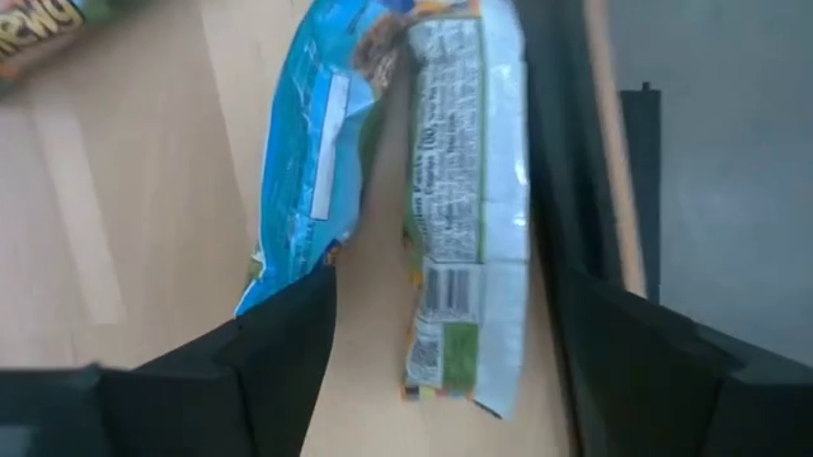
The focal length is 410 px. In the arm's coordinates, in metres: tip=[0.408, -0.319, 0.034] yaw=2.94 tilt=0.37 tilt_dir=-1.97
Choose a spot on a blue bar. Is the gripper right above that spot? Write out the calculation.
Blue bar: at (311, 140)
Going straight down, the gripper lands at: (438, 290)
Error right in the picture ~ -0.036 m
Error up in the picture ~ 0.044 m
Picture right, in the arm's axes = (cos(yaw), sin(yaw)) = (cos(2.94), sin(2.94)) = (-0.980, 0.200)
Picture up, in the arm's axes = (-sin(yaw), cos(yaw)) = (-0.200, -0.980)
Move = error right * picture right + error up * picture up = -0.036 * (-0.980, 0.200) + 0.044 * (-0.200, -0.980) = (0.026, -0.050) m
Target = tip + move = (0.408, -0.319) + (0.026, -0.050) = (0.434, -0.369) m
Length of the move = sqrt(0.026**2 + (-0.050)**2) = 0.056 m
Lined up (within 0.02 m)? 0.056 >= 0.02, so no
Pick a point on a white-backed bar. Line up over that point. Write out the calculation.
White-backed bar: at (464, 202)
Going straight down, the gripper lands at: (438, 290)
Error right in the picture ~ 0.008 m
Error up in the picture ~ 0.027 m
Picture right, in the arm's axes = (cos(yaw), sin(yaw)) = (cos(2.94), sin(2.94)) = (-0.980, 0.200)
Picture up, in the arm's axes = (-sin(yaw), cos(yaw)) = (-0.200, -0.980)
Move = error right * picture right + error up * picture up = 0.008 * (-0.980, 0.200) + 0.027 * (-0.200, -0.980) = (-0.013, -0.025) m
Target = tip + move = (0.408, -0.319) + (-0.013, -0.025) = (0.395, -0.344) m
Length of the move = sqrt((-0.013)**2 + (-0.025)**2) = 0.028 m
Already lined up (within 0.02 m)? 0.028 >= 0.02, so no
